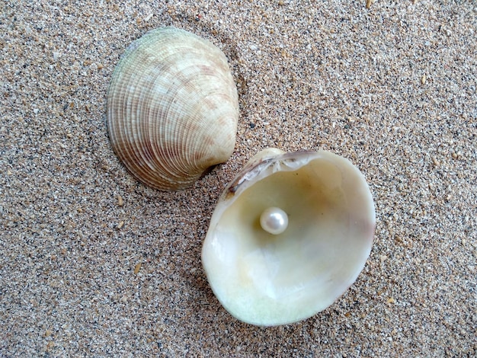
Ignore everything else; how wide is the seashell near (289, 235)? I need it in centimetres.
approx. 4.9 centimeters

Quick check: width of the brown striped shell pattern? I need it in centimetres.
approx. 4.1 centimeters

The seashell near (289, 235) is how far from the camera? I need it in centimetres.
approx. 15.0 centimeters

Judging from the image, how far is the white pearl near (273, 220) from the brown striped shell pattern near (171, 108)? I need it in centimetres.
approx. 3.8 centimeters

